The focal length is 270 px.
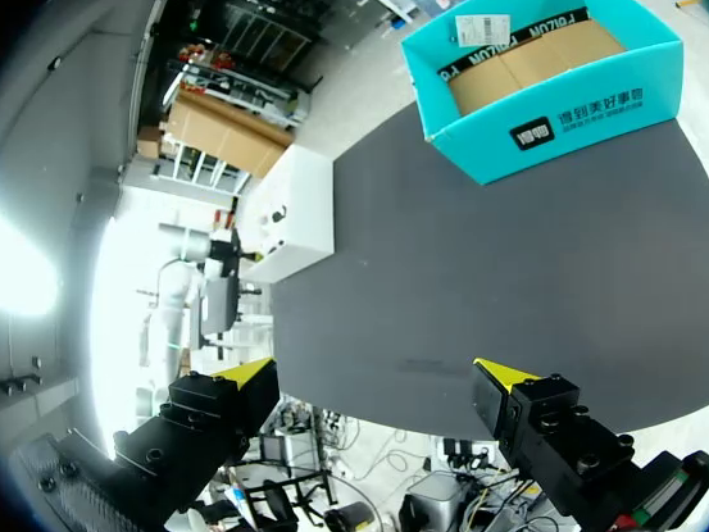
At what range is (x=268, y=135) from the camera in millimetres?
3248

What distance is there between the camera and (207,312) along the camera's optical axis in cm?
209.6

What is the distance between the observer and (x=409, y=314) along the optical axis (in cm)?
48.5

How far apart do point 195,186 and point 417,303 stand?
5.56m

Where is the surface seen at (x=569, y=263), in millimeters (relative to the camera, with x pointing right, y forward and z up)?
(286, 279, 4)

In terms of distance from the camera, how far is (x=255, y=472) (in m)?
1.90

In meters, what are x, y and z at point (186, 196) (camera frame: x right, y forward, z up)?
(-3.324, 4.487, 1.346)

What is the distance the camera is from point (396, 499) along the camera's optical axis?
1213 mm

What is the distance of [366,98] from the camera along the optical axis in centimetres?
220.2

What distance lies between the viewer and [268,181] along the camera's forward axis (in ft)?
2.72

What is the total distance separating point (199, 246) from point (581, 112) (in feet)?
3.02

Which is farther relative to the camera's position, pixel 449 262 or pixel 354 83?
pixel 354 83

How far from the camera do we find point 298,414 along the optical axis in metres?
1.97

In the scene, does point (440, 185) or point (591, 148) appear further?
point (440, 185)

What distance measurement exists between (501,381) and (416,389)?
406 millimetres

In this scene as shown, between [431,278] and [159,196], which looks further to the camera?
[159,196]

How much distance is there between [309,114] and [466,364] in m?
3.54
